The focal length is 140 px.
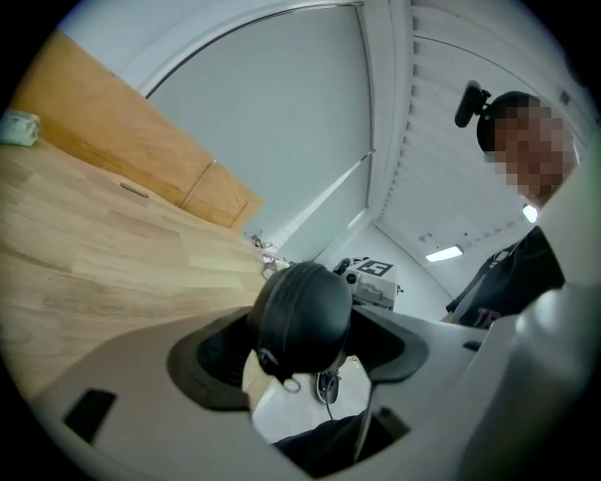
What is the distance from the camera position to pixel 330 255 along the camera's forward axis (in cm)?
338.8

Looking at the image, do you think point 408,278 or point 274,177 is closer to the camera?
point 274,177

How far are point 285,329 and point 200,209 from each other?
766 mm

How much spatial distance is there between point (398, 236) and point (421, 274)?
1.191 m

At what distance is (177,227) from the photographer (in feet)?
1.347

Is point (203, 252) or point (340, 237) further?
point (340, 237)

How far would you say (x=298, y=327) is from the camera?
7.2 centimetres

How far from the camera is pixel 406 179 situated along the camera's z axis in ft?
6.537

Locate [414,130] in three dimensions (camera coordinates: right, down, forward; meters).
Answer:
(1.413, -1.343, 1.217)

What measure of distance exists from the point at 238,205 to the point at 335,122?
1.121 metres

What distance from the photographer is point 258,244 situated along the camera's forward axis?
138.8 centimetres

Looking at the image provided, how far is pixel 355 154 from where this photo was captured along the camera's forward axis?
159.4cm

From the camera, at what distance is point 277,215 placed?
4.789ft

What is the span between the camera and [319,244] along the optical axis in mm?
2916

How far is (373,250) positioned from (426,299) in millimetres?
1933

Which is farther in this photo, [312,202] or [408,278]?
[408,278]

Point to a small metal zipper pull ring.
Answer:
(291, 383)

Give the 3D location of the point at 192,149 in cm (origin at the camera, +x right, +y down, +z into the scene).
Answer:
(-42.9, -35.3, 43.2)
